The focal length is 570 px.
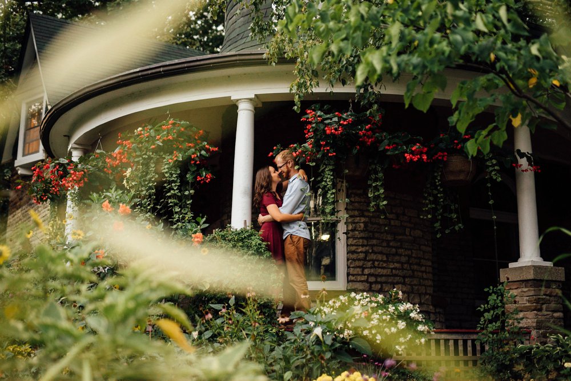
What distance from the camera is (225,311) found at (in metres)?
4.52

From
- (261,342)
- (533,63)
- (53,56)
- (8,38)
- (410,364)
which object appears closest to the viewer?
(533,63)

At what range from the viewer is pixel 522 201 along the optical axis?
6.50 m

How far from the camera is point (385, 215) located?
7328 millimetres

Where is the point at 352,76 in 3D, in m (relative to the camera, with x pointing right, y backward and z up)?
(0.68, -5.75, 1.16)

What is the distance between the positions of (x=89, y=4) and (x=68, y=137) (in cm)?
1276

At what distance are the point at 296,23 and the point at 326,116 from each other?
11.0ft

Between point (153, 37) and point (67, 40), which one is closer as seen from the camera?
point (67, 40)

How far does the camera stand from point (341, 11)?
2.90 metres

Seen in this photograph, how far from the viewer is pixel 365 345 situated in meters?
4.30

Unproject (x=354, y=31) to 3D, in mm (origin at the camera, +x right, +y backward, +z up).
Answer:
(332, -2729, 767)

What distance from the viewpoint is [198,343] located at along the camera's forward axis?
4.08 m

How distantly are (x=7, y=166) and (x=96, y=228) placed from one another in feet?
37.6

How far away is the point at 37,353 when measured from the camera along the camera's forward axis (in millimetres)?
3244

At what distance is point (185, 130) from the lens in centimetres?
676

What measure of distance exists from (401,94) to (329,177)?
4.23 feet

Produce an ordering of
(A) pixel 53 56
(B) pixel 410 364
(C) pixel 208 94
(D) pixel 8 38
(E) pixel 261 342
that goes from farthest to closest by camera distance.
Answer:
1. (D) pixel 8 38
2. (A) pixel 53 56
3. (C) pixel 208 94
4. (B) pixel 410 364
5. (E) pixel 261 342

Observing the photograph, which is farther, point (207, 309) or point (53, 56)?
point (53, 56)

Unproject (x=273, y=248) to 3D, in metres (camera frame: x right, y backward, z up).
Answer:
(-0.11, -5.54, -0.57)

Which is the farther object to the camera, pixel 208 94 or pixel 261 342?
pixel 208 94

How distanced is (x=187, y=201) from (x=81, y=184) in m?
1.55

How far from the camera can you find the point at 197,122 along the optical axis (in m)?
8.77

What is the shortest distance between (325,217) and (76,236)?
9.07ft
